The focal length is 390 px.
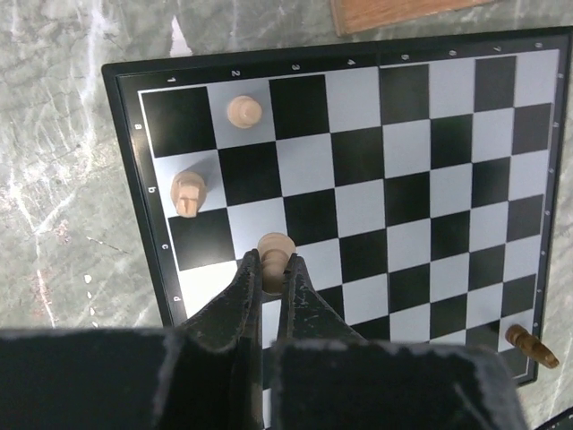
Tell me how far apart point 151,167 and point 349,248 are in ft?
0.41

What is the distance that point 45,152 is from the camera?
0.20m

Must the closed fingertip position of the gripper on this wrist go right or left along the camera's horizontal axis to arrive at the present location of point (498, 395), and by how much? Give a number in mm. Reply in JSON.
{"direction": "right", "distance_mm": 19}

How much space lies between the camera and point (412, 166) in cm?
23.6

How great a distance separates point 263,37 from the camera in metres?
0.21

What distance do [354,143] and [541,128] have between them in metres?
0.14

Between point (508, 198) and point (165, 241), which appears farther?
point (508, 198)

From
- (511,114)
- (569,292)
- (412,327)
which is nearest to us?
(511,114)

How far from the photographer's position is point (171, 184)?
19.7 cm

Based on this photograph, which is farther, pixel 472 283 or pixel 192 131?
pixel 472 283

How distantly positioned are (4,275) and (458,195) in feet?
0.89

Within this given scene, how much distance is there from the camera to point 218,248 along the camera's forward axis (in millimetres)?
217

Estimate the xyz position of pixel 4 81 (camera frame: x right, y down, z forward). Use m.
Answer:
(-0.134, -0.063, 0.185)

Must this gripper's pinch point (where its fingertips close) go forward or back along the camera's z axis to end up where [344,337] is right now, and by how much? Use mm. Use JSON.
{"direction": "back", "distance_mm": 77}

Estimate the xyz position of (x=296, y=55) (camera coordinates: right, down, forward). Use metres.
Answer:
(0.005, -0.083, 0.202)

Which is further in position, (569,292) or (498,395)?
(569,292)

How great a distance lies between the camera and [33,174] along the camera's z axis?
7.81 inches

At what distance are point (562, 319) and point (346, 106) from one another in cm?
29.1

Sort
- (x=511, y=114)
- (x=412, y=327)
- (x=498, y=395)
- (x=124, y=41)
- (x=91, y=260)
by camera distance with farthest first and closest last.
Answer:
(x=412, y=327) → (x=511, y=114) → (x=91, y=260) → (x=124, y=41) → (x=498, y=395)

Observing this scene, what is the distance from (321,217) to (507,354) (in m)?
0.21

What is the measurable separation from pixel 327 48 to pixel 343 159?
0.196 ft

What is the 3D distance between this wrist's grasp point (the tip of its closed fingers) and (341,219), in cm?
9.2

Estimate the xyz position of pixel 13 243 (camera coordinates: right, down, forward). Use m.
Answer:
(-0.143, 0.015, 0.205)

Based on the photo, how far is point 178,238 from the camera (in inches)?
8.25

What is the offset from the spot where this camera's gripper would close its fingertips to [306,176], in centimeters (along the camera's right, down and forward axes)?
(1.4, -4.0, 7.0)

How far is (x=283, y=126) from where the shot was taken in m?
0.21

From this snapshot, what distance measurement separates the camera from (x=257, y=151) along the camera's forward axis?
20.9cm
